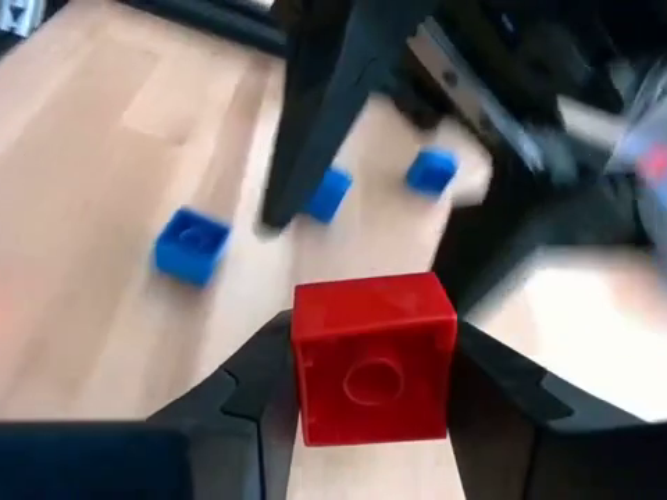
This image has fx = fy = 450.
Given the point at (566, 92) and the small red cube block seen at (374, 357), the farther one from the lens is the point at (566, 92).
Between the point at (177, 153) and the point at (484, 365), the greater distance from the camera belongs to the point at (177, 153).
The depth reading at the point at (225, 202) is 30 cm.
